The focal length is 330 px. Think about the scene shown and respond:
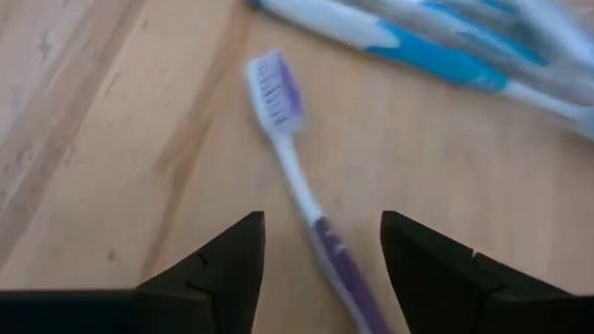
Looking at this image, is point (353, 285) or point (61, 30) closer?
point (353, 285)

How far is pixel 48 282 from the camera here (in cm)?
10.6

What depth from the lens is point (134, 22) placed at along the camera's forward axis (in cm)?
13.5

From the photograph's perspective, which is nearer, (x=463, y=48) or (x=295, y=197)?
(x=295, y=197)

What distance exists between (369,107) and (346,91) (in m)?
0.012

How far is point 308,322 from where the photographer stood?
0.357ft

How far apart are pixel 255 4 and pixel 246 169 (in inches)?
2.95

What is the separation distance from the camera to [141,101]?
0.126 meters

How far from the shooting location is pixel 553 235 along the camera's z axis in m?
0.125

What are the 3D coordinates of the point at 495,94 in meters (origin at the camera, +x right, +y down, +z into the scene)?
(0.084, -0.031, 0.140)

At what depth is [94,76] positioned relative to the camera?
0.417 ft

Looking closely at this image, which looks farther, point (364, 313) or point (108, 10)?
point (108, 10)

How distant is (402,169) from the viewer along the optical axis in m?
0.127

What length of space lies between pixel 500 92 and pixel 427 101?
3.2 cm

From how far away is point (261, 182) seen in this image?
4.76 inches

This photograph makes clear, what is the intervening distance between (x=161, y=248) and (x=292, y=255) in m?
0.046

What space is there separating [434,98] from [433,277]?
0.284ft

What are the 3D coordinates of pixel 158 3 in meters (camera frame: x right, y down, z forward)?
(-0.059, -0.070, 0.139)

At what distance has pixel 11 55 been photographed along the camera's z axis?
12.7cm

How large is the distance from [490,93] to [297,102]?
0.274ft

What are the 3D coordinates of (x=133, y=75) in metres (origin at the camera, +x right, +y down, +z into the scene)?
(-0.065, -0.036, 0.129)
